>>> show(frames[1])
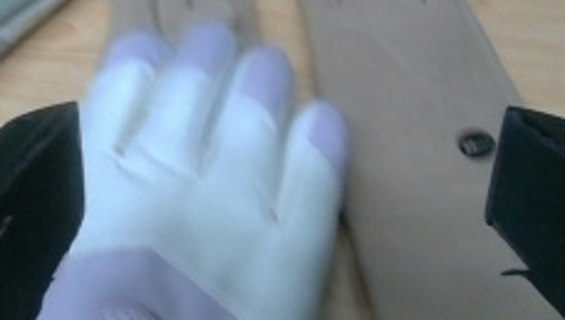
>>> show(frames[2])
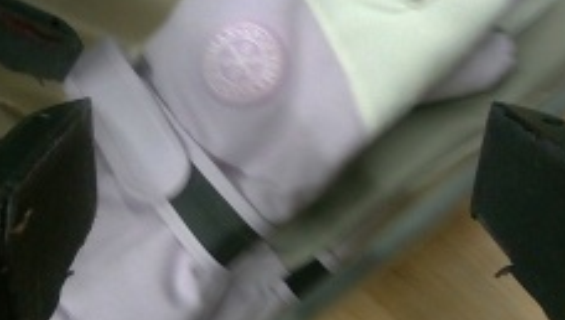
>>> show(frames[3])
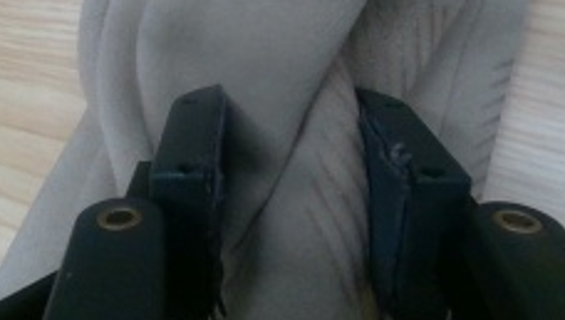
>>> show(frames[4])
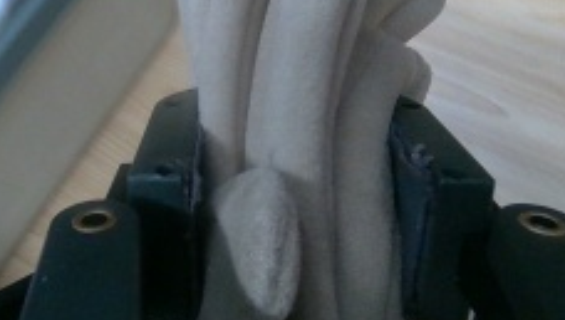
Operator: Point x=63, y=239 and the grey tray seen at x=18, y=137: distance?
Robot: Roughly 0.168 m.
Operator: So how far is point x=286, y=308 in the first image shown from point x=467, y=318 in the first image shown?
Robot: Roughly 0.064 m.
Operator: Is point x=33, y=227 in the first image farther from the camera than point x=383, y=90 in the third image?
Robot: No.
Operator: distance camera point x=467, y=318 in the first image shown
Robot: Roughly 0.190 m.
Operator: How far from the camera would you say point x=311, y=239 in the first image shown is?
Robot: Roughly 0.181 m.
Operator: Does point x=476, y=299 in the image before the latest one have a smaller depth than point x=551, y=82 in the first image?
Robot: Yes.
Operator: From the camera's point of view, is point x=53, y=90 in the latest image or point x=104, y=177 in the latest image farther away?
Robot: Point x=104, y=177 in the latest image.
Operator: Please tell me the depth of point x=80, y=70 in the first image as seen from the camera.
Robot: Roughly 0.266 m.
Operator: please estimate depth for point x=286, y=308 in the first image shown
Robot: Roughly 0.169 m.
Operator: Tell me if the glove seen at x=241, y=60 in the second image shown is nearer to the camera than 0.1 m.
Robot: No.
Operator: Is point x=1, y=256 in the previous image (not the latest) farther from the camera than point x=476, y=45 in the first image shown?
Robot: No.
